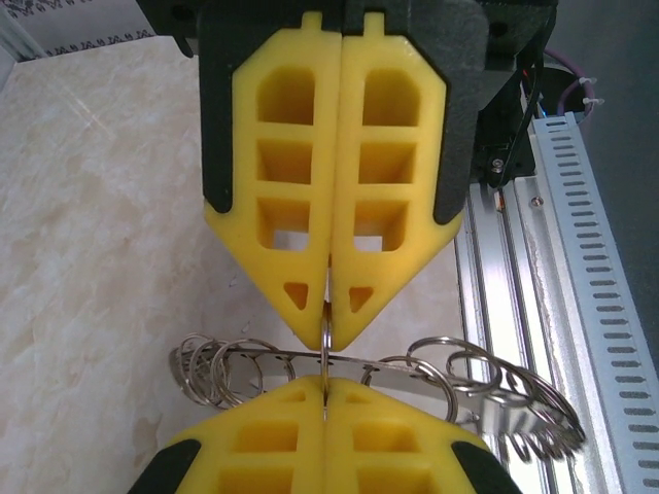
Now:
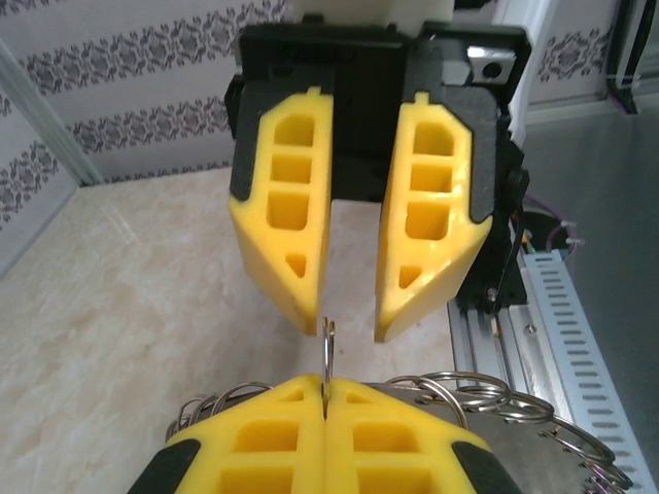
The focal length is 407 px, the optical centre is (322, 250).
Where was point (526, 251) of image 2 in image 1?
[536, 115]
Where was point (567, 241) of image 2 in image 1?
[584, 101]
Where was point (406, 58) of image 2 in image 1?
out of view
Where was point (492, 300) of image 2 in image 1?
[497, 171]
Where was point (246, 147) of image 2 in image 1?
moved
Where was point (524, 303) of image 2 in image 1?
[532, 173]
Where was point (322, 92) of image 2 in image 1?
moved
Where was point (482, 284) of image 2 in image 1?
[487, 155]
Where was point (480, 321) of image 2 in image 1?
[483, 195]
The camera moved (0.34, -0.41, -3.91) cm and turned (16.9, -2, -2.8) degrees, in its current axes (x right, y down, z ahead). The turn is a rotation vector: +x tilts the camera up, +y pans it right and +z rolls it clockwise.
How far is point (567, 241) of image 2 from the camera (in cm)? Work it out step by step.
Match in image 1: (584, 101)
Lens distortion: small
Without the rotation = (584, 101) rotated by (-16.9, 2, 2.8) degrees = (593, 238)
Disparity in x = 593 - 567 = 26 px
Pixels from centre = 593 - 322 = 271 px
Depth = (focal length * move right - pixels from centre * move ahead) / disparity = (407 * 0.34 - 271 * (-3.91)) / 26 = (138.38 - (-1059.61)) / 26 = 1197.99 / 26 = 46.1 cm
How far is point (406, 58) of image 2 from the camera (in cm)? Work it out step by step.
Match in image 1: out of view, so can't triangulate
Depth by eye: about 12.2 cm
